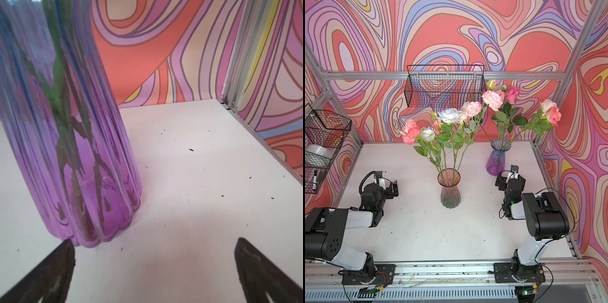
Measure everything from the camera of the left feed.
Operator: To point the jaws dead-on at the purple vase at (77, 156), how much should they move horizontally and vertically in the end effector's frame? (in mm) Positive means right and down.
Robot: [-49, -33]
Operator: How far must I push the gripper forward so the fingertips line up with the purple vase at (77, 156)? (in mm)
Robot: 39
